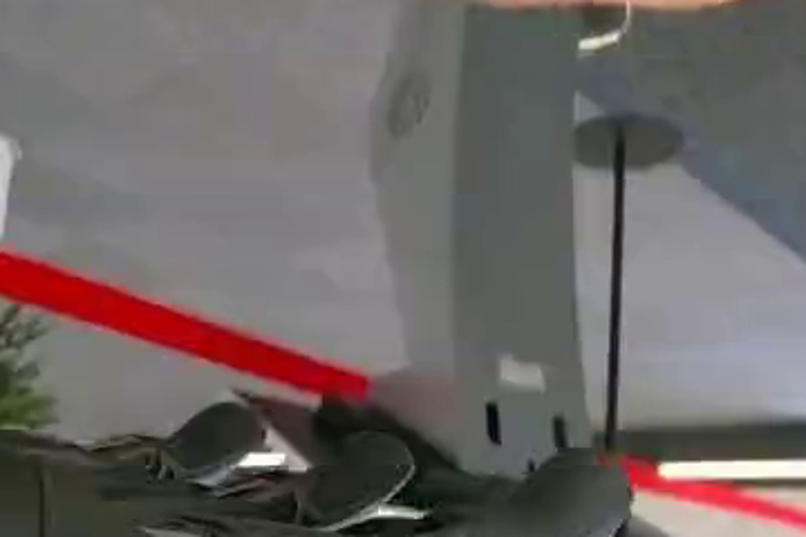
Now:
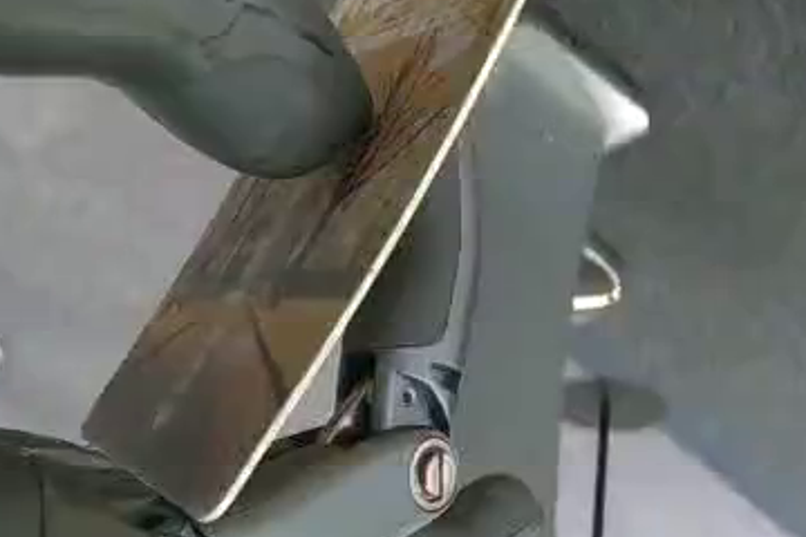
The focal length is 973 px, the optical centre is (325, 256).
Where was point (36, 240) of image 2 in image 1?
[39, 25]
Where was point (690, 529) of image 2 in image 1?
[710, 265]
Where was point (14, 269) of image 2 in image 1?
[21, 59]
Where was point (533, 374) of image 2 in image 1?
[546, 86]
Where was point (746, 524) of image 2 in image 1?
[764, 255]
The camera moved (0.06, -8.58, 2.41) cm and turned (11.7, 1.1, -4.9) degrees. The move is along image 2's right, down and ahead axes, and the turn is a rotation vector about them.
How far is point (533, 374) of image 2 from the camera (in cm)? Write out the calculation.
In image 1: (546, 86)
Lens distortion: small
Corrected for the turn = (546, 86) rotated by (-11.7, -1.1, 4.9) degrees = (529, 305)
Shift in y = 305 − 374 = -69 px
Pixels from centre = 305 − 256 = 49 px
Depth = (focal length × move down − pixels from centre × move ahead) / shift = (973 × (-8.58) − 49 × 2.41) / (-69) = (-8348.34 − 118.09) / (-69) = -8466.43 / (-69) = 122.7 cm
